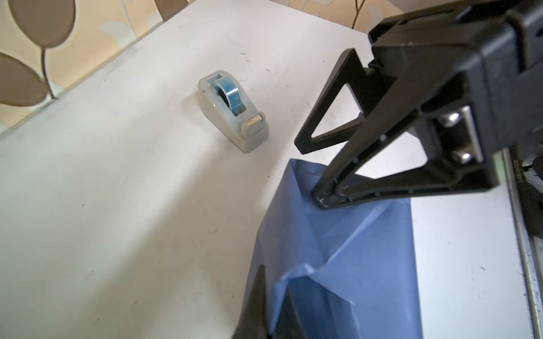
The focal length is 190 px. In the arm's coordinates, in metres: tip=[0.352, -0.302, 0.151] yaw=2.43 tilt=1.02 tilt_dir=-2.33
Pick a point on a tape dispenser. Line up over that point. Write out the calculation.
Tape dispenser: at (232, 111)
Going straight down, the gripper lands at: (262, 285)
Error right in the image ~ -0.049 m
Error up in the image ~ 0.199 m
Image right, in the arm's axes = (cos(yaw), sin(yaw)) = (cos(2.43), sin(2.43)) = (-0.757, 0.653)
Image up, in the arm's axes = (-sin(yaw), cos(yaw)) = (-0.653, -0.757)
Move = error right * image right + error up * image up = -0.049 * (-0.757, 0.653) + 0.199 * (-0.653, -0.757) = (-0.093, -0.183) m
Target = tip + move = (0.352, -0.302) + (-0.093, -0.183) = (0.259, -0.485) m
Length of the move = sqrt((-0.093)**2 + (-0.183)**2) = 0.205 m
Lined up before the move (within 0.02 m)? 0.205 >= 0.02, so no
